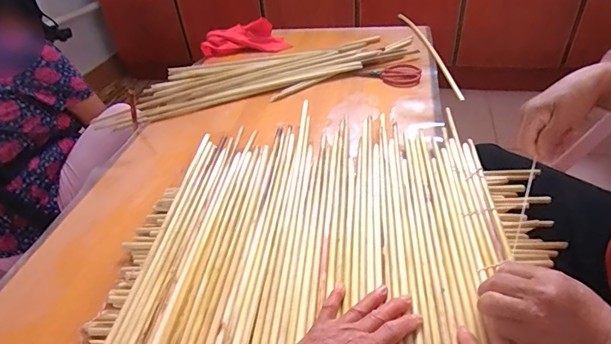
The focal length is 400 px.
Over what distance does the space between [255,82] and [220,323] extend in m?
0.586

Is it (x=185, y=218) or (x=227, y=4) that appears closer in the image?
(x=185, y=218)

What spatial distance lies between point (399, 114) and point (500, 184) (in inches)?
9.81

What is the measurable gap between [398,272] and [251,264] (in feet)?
0.592

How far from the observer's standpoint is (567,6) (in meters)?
1.388

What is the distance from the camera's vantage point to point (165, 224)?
1.819 ft

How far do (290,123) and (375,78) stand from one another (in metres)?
0.254

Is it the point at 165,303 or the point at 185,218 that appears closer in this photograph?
the point at 165,303

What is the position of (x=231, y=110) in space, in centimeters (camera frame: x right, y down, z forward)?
(-15.5, -12.9, 84.0)

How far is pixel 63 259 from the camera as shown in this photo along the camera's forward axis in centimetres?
55.1

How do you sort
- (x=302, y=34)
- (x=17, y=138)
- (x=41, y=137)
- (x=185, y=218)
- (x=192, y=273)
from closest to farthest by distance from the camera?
(x=192, y=273) < (x=185, y=218) < (x=17, y=138) < (x=41, y=137) < (x=302, y=34)

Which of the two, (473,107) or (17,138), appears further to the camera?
(473,107)

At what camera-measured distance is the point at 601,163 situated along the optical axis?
3.526 ft

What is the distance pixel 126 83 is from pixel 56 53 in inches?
41.29

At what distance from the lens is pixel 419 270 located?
1.565ft

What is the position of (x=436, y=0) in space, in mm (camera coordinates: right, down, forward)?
(437, -571, 1337)

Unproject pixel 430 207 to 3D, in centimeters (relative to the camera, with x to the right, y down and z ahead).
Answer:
(17.4, 4.9, 55.7)

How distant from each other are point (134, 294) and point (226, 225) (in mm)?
141

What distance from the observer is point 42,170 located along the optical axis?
881 millimetres

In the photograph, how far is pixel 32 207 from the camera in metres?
0.868

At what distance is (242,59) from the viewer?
98.7 cm

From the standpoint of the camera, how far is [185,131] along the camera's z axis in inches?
31.55

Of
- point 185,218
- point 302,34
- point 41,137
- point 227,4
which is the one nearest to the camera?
point 185,218
